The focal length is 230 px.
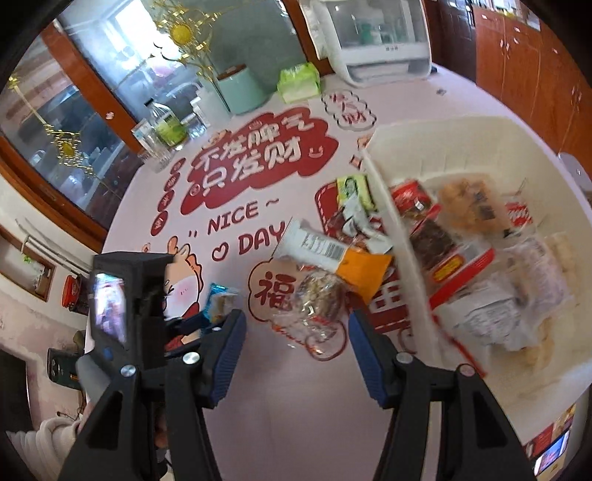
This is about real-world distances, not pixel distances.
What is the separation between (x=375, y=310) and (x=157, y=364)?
0.641ft

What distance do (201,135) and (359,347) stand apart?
2.244ft

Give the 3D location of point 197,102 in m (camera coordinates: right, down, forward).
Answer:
(-0.276, -0.420, 0.477)

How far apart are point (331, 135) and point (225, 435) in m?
0.472

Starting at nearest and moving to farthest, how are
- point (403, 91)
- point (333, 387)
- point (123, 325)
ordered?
1. point (123, 325)
2. point (333, 387)
3. point (403, 91)

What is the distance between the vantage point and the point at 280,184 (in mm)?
336

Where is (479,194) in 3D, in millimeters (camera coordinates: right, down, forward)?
(193, -63, 176)

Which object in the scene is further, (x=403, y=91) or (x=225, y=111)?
(x=225, y=111)

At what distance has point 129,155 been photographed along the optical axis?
1.383 m

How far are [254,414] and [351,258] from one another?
0.195m

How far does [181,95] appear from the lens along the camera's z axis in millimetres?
512

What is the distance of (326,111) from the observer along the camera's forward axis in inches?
15.95

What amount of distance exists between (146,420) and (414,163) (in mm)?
326

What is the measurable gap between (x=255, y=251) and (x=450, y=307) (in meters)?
0.232

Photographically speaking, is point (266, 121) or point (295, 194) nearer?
point (295, 194)

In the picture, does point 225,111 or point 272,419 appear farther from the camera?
point 225,111

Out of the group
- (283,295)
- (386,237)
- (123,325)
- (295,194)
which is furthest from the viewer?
(295,194)

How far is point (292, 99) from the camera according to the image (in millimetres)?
467

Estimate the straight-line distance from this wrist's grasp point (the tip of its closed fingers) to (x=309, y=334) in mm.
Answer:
103

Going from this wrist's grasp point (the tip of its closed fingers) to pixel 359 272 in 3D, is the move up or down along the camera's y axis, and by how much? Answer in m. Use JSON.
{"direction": "up", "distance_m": 0.020}

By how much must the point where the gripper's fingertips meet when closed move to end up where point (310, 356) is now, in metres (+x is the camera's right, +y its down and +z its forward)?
(0.013, 0.065, 0.081)

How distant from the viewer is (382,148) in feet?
0.736

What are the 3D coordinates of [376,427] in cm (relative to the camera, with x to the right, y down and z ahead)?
(7.5, 16.1, 15.6)

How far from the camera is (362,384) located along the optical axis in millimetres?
181

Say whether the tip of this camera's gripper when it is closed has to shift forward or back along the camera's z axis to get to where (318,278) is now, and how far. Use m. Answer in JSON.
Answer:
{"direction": "forward", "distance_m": 0.081}

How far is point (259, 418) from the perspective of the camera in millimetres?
192

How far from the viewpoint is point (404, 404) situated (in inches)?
2.07
